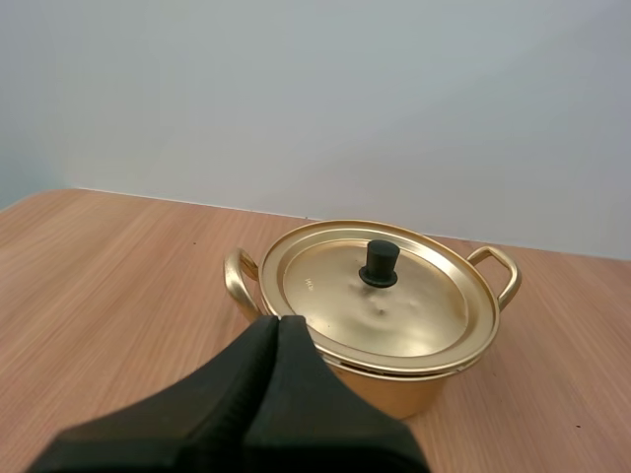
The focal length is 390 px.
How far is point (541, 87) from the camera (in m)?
0.405
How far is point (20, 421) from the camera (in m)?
0.226
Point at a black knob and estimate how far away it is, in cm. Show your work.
Location: (379, 264)
Opposite edges: (377, 287), (381, 239)
Apparent size = sqrt((381 - 377)^2 + (287 - 239)^2) = 48 px
Real size ≈ 3.2 cm
Distance from the camera = focal length * real size / apparent size = 390 * 3.2 / 48 = 26.0 cm
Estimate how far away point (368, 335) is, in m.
0.225
